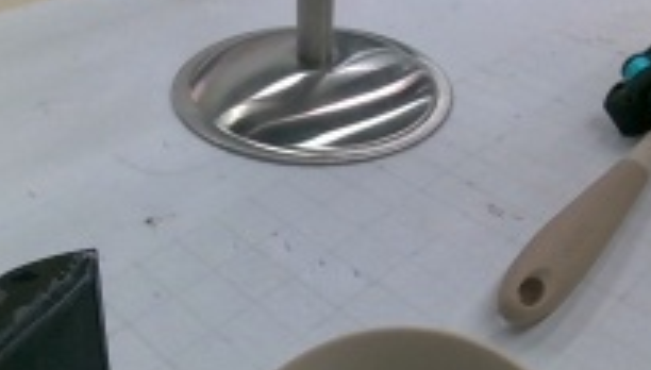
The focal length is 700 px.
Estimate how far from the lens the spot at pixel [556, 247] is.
25.5 cm.
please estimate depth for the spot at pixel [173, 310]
24.7 cm.
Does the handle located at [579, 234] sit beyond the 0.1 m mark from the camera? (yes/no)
Yes.
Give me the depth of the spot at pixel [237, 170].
31.9 cm.
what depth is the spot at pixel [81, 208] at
29.3 cm.
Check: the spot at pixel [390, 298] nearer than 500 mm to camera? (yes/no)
Yes.
